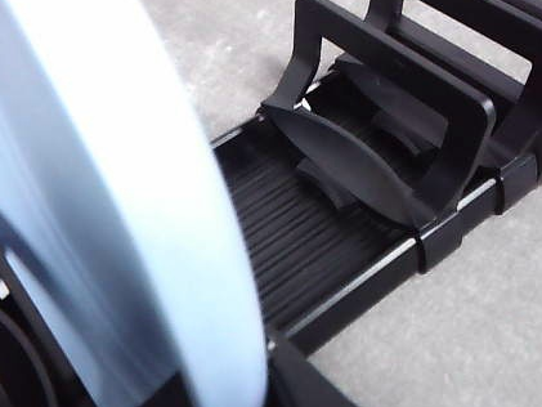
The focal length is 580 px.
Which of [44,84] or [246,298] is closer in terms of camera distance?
[44,84]

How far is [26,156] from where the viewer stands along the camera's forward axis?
0.158 metres

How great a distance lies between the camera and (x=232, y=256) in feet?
0.276

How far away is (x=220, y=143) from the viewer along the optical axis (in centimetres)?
28.9

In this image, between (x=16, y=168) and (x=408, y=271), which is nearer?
(x=16, y=168)

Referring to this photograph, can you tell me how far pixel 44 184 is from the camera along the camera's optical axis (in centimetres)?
15.9

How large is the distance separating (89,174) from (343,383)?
0.183 meters

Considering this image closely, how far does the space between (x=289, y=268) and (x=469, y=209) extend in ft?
0.269

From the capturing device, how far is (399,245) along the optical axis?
0.241 m

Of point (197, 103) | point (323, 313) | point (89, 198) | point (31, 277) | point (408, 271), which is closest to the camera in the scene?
point (89, 198)

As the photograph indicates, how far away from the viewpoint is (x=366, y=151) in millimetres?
270

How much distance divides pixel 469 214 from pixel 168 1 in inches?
9.95

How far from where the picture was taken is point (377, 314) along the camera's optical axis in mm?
245

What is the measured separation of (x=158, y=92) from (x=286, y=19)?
1.061ft

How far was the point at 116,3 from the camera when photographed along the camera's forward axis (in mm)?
72

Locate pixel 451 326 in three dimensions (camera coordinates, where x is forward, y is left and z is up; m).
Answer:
(0.240, -0.073, -0.050)

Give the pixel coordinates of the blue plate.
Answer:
(83, 178)

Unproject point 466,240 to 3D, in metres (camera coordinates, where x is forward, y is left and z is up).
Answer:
(0.266, -0.088, -0.017)
